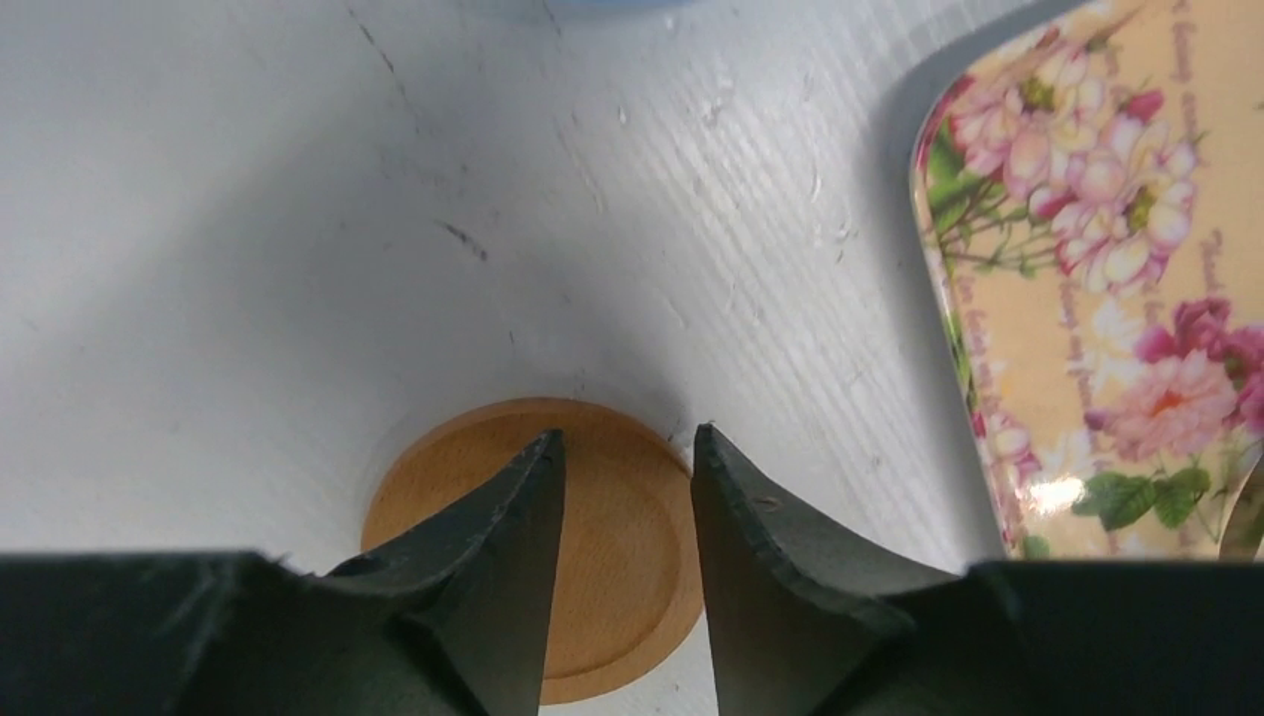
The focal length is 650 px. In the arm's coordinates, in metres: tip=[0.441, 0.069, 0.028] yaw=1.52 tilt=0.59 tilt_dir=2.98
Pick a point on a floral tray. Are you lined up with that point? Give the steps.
Floral tray: at (1090, 157)
Going straight down, the gripper lands at: (625, 427)
Gap right in the picture ≈ 0.106 m
Gap up in the picture ≈ 0.062 m
Picture right, in the arm's axes = (cos(yaw), sin(yaw)) = (cos(1.52), sin(1.52)) = (0.051, 0.999)
Picture up, in the arm's axes = (-sin(yaw), cos(yaw)) = (-0.999, 0.051)
Move = gap right × picture right + gap up × picture up = 0.106 × (0.051, 0.999) + 0.062 × (-0.999, 0.051) = (-0.057, 0.109) m
New position = tip + move = (0.441, 0.069) + (-0.057, 0.109) = (0.384, 0.178) m
Length of the move = √((-0.057)² + 0.109²) = 0.123 m
Lined up (within 0.02 m)? 0.123 ≥ 0.02, so no
